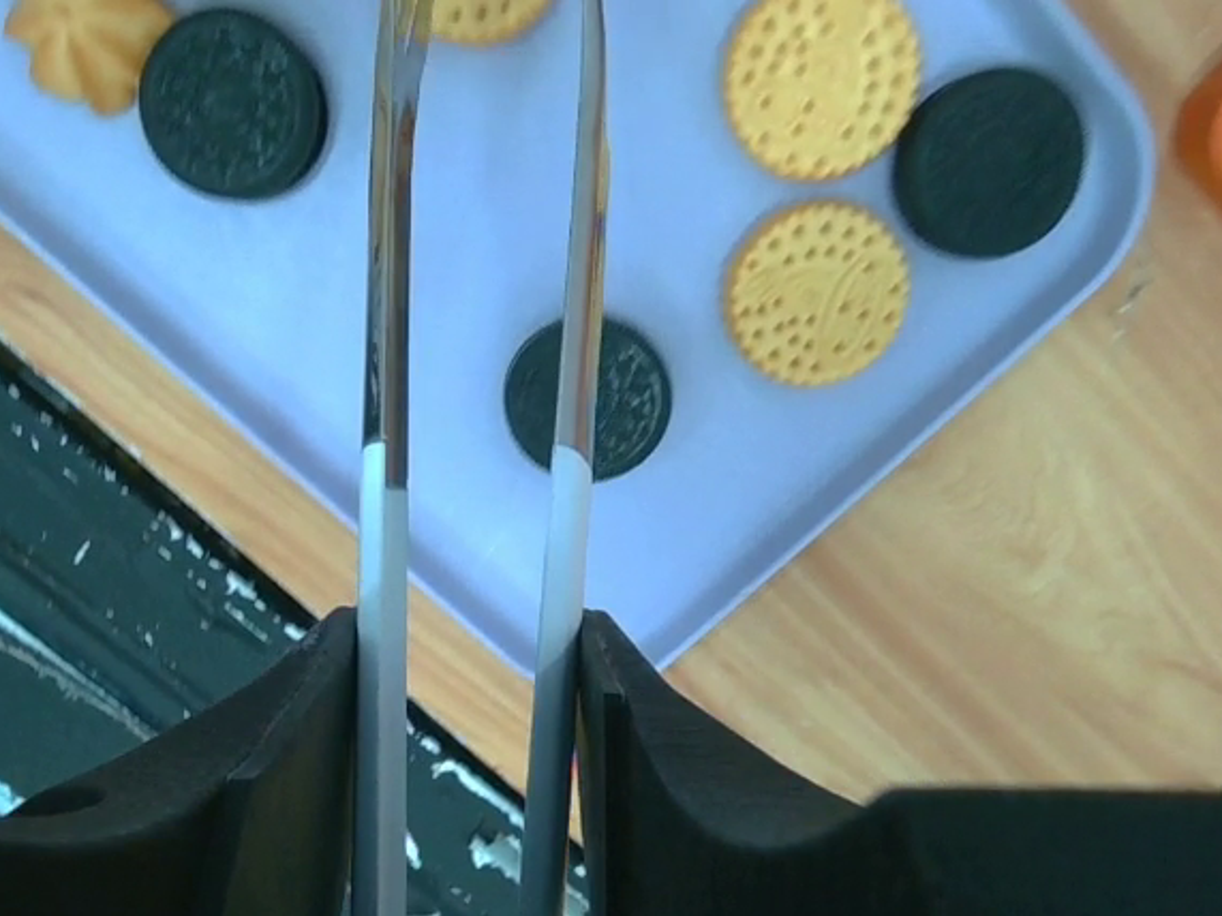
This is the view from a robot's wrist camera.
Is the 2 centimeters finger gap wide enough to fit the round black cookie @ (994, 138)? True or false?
False

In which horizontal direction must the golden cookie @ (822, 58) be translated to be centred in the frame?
left

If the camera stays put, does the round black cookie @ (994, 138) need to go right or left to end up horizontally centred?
left

